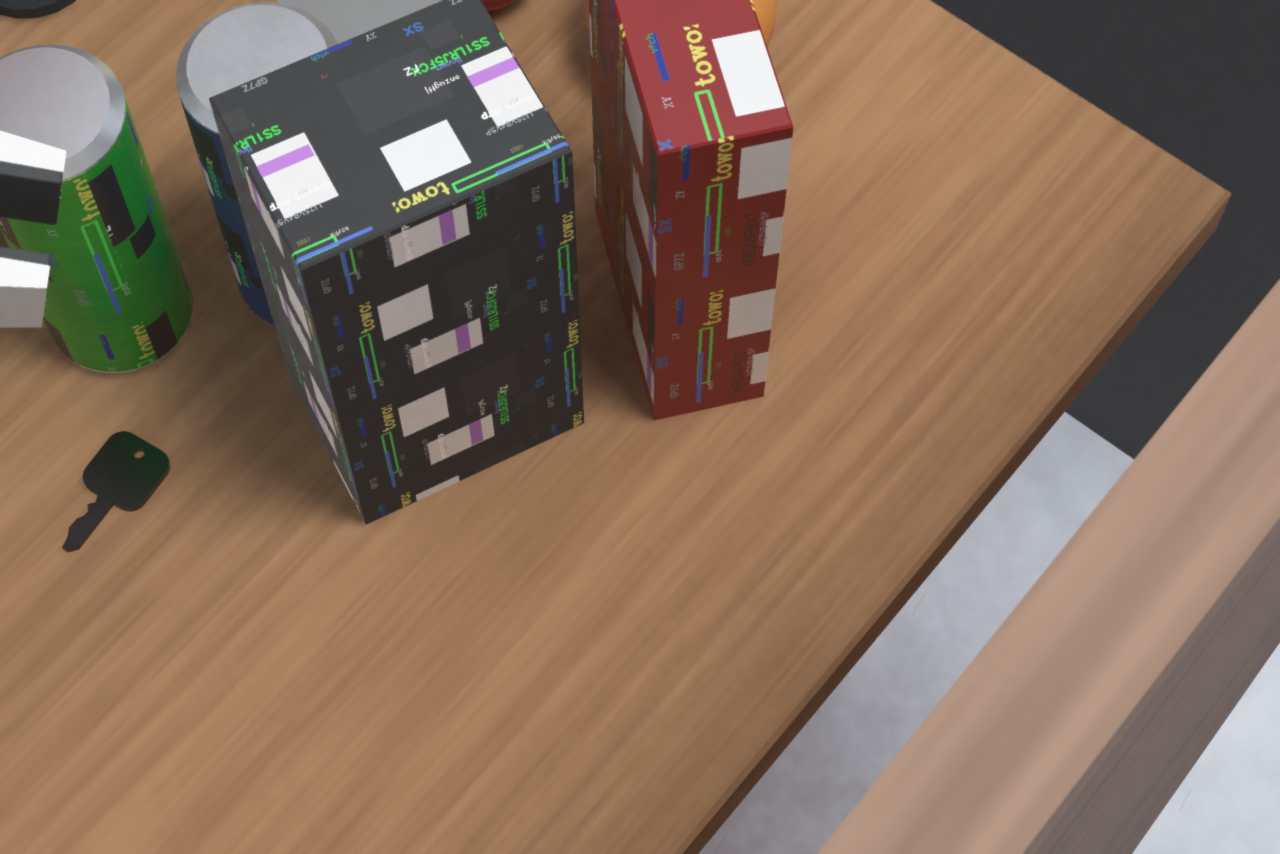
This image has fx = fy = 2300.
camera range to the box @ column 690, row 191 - 691 millimeters
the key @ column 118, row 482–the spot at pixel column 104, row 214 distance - 112 millimeters
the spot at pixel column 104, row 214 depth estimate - 742 millimeters
